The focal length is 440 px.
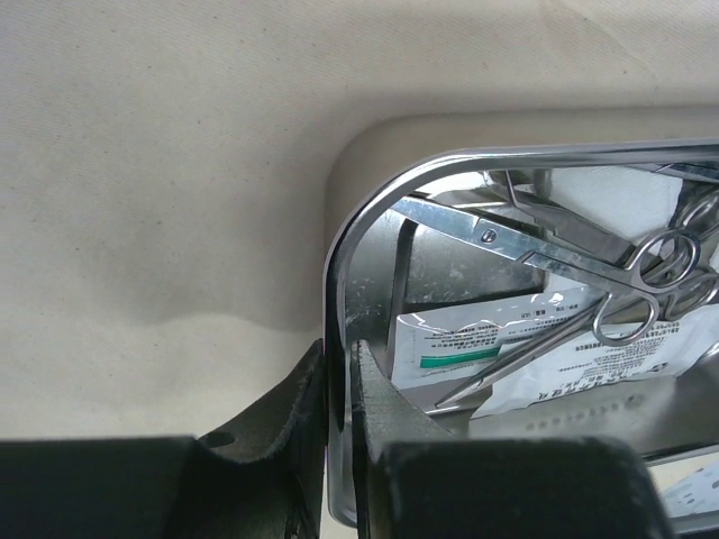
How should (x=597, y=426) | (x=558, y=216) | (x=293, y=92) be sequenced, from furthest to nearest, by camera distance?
(x=597, y=426) → (x=558, y=216) → (x=293, y=92)

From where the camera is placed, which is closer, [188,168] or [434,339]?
[188,168]

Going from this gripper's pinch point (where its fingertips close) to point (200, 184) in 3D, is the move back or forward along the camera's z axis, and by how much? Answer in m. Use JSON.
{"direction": "back", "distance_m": 0.027}

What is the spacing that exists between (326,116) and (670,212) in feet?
0.408

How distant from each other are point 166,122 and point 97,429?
129mm

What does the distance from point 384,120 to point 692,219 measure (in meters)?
0.121

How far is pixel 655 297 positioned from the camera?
17.6 centimetres

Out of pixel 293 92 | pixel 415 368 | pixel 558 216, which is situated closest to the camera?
pixel 293 92

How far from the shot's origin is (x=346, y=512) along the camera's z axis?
0.169 meters

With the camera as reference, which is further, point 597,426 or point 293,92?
point 597,426

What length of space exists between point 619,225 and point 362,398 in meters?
0.113

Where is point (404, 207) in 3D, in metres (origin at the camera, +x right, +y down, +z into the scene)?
(0.011, -0.019, 0.128)

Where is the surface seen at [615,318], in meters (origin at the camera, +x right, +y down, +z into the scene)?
(0.101, 0.018, 0.177)

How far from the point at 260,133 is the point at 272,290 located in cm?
5.4

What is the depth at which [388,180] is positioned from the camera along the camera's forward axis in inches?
4.41

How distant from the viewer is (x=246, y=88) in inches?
4.29

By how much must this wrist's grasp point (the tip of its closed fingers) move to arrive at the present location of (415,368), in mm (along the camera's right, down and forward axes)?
(27, 12, 20)

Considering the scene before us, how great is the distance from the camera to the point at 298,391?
97 millimetres

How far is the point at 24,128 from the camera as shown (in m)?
0.103

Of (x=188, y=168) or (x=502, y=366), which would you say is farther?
(x=502, y=366)

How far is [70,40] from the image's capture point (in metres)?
0.096

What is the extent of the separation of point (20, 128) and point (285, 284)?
0.081 metres

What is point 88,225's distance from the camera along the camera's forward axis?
12.1 centimetres

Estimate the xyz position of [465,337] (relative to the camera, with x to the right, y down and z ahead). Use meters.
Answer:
(0.037, 0.024, 0.164)

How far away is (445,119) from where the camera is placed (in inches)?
4.90

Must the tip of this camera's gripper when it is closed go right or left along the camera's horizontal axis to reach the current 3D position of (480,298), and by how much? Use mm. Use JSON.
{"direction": "right", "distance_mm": 48}

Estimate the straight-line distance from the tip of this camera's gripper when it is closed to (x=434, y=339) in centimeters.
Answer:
3.6
